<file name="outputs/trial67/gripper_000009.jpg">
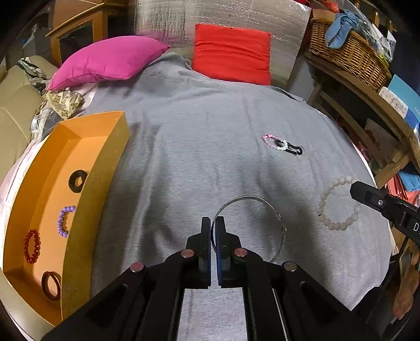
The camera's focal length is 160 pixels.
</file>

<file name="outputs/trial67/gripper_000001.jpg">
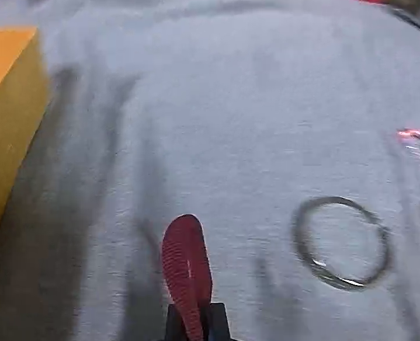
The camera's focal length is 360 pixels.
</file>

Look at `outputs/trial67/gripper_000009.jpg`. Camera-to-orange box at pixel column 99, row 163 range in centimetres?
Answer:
19.4 centimetres
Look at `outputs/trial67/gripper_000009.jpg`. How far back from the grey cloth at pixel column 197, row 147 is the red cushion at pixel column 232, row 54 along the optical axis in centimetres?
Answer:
30.5 centimetres
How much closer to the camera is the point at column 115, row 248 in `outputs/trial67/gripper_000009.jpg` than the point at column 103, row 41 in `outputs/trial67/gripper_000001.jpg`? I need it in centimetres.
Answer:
14.1 centimetres
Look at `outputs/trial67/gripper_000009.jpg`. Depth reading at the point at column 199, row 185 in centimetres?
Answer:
24.9 centimetres
